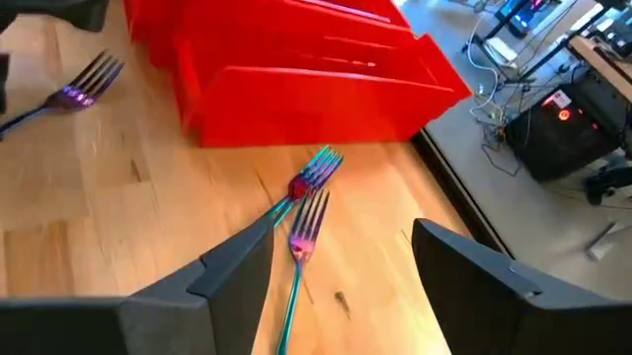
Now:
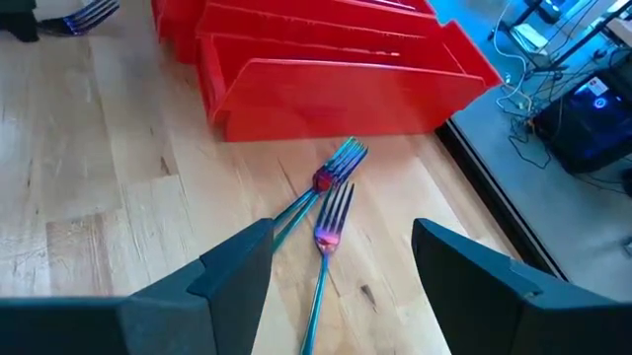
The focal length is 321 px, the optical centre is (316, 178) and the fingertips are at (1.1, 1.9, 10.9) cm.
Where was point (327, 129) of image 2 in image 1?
[303, 137]
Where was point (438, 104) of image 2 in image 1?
[413, 113]
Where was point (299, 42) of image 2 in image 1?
[278, 50]
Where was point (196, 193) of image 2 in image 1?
[168, 201]
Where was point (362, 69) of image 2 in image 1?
[339, 79]
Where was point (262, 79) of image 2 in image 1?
[238, 86]
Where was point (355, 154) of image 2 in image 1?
[331, 162]
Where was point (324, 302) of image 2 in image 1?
[298, 310]
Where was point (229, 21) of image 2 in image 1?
[206, 27]
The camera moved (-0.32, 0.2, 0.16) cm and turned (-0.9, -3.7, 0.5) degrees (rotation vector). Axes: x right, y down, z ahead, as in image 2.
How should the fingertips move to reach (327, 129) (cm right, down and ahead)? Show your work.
Match in image 1: (303, 137)
Lens distortion: small
Corrected for the turn = (303, 137) rotated by (0.9, 3.7, -0.5) degrees = (323, 132)
Shift in x = 323 - 327 = -4 px, too small to triangulate
Depth by eye ≈ 31.0 cm
Right of the camera = (x - centre x) × depth / focal length = (327 - 316) × 31.0 / 321 = 1.1 cm
Down from the camera = (y - centre y) × depth / focal length = (129 - 178) × 31.0 / 321 = -4.7 cm
From the fingertips = (right, down, depth) - fingertips = (1.1, -4.7, 31.0) - (1.1, 1.9, 10.9) = (0.0, -6.6, 20.1) cm
If I closed now, would that point be between the fingertips? no
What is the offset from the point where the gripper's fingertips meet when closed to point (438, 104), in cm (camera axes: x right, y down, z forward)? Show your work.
Match in image 1: (413, 113)
Lens distortion: small
Corrected for the turn = (413, 113) rotated by (0.9, 3.7, -0.5) degrees = (436, 105)
Shift in x = 436 - 438 = -2 px, too small to triangulate
Depth by eye ≈ 32.7 cm
Right of the camera ≈ 12.6 cm
Down from the camera ≈ -7.6 cm
From the fingertips = (right, down, depth) - fingertips = (12.6, -7.6, 32.7) - (1.1, 1.9, 10.9) = (11.5, -9.5, 21.8) cm
If I closed now, would that point be between the fingertips? no
